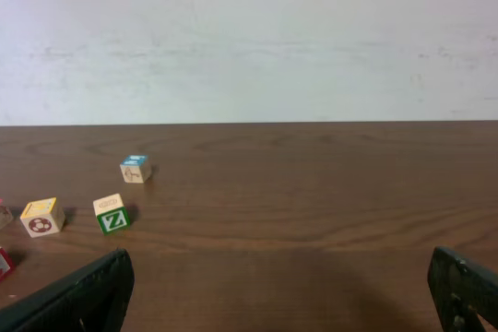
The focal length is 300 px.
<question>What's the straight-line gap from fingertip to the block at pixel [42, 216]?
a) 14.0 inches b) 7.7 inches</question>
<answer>a</answer>
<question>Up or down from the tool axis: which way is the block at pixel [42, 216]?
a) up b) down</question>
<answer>b</answer>
